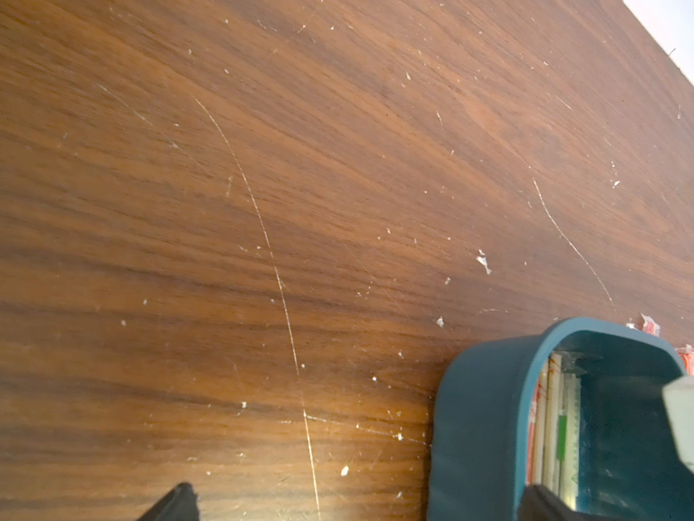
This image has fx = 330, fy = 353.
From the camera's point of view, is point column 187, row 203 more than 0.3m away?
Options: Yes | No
No
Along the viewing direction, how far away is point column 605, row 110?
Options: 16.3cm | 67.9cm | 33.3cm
33.3cm
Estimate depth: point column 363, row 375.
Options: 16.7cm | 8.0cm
16.7cm
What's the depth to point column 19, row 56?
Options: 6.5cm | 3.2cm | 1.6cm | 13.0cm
13.0cm
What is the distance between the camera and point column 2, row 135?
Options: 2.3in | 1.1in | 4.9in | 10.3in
4.9in
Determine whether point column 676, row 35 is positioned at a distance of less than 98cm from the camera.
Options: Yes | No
Yes
